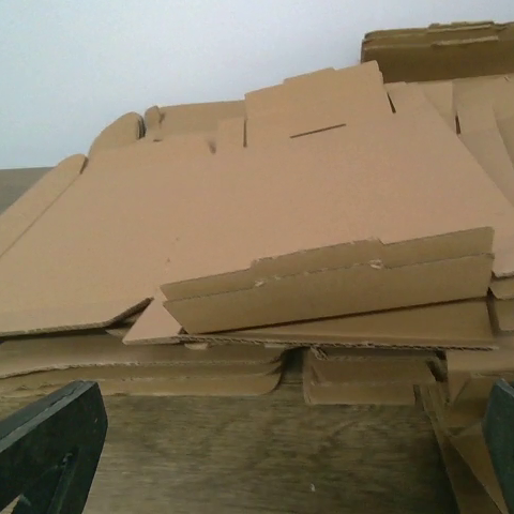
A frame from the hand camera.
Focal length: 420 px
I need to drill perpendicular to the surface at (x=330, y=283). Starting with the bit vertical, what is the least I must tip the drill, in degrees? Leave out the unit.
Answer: 85
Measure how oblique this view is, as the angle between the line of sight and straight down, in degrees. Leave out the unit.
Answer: 51
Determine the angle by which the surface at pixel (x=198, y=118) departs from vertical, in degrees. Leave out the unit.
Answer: 72
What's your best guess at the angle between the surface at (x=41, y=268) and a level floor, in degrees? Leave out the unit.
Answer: 6
